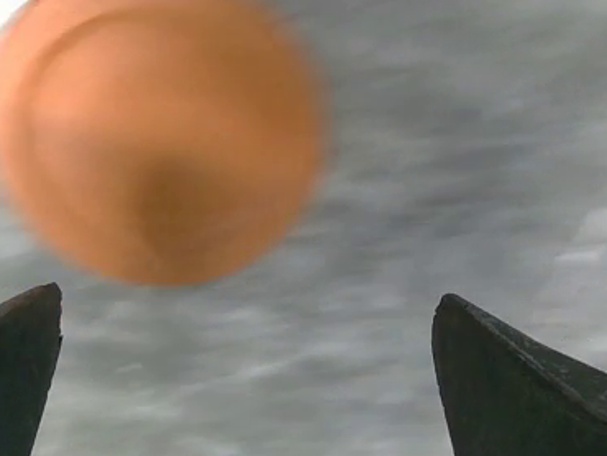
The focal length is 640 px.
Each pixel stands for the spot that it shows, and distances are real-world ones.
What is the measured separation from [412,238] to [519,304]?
0.05m

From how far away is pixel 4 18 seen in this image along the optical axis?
0.513 feet

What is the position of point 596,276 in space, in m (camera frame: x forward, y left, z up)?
(0.215, -0.096, -0.016)

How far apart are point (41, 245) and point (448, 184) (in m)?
0.12

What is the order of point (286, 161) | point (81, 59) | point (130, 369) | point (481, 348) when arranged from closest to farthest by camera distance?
point (481, 348), point (81, 59), point (286, 161), point (130, 369)

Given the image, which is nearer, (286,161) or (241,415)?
(286,161)

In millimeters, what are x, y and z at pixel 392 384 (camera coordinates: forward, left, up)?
(228, -31, -55)

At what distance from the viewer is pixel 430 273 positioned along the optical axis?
20.7cm

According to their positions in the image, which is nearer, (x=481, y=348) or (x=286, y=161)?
(x=481, y=348)

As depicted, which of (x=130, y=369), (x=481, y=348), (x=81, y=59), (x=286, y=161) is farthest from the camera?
(x=130, y=369)

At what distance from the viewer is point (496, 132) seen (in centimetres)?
18.6

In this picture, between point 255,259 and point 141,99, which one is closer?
point 141,99

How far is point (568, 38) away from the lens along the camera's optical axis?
0.18m

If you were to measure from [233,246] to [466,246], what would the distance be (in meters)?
0.07

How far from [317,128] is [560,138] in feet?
0.23

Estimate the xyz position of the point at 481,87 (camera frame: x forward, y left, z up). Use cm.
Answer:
(18.0, -4.9, 3.9)

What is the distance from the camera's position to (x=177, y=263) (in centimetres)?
19.1

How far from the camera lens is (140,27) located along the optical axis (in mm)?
158

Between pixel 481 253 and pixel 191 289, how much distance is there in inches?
3.63

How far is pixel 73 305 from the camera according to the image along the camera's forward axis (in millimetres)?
199

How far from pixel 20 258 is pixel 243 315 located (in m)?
0.07

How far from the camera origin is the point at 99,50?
0.522ft

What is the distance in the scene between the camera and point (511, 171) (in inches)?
7.60
